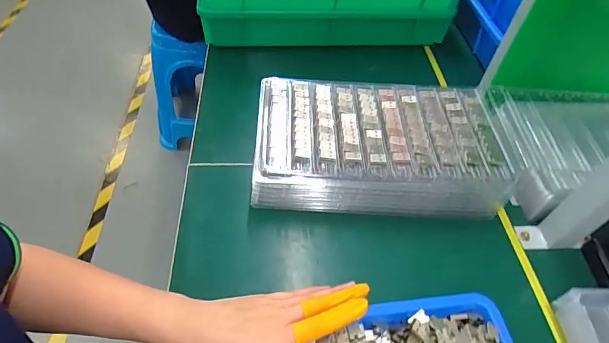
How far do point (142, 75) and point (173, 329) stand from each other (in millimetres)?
1851

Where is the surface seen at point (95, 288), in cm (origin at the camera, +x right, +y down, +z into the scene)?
(-19.2, 10.7, 35.4)

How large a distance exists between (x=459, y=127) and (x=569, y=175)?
0.14 m

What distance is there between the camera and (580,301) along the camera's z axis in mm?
386

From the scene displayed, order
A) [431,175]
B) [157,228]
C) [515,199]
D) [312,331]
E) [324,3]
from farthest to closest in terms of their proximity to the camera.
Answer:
[157,228], [324,3], [515,199], [431,175], [312,331]

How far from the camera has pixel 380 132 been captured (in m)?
0.47

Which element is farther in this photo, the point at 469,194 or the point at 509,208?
the point at 509,208

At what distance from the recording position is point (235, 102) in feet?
1.98

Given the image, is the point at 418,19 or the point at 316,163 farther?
the point at 418,19

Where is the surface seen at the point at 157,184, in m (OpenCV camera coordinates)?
(-0.665, 0.058, 1.746)

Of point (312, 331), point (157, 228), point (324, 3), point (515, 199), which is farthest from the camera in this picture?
point (157, 228)

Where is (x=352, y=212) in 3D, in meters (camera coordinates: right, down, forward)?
(0.058, 0.050, 0.473)

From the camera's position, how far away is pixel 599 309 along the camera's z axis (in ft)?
1.25

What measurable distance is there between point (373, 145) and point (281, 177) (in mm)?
117

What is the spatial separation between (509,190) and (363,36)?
37.7 centimetres

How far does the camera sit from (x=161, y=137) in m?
1.50

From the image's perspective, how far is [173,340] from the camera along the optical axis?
0.32 m

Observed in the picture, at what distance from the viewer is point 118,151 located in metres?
1.56

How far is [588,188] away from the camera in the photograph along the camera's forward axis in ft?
1.30

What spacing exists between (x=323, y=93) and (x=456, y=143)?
17.4cm

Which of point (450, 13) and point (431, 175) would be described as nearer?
point (431, 175)

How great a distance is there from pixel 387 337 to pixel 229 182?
26.3cm

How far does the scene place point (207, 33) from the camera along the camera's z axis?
66.3 centimetres
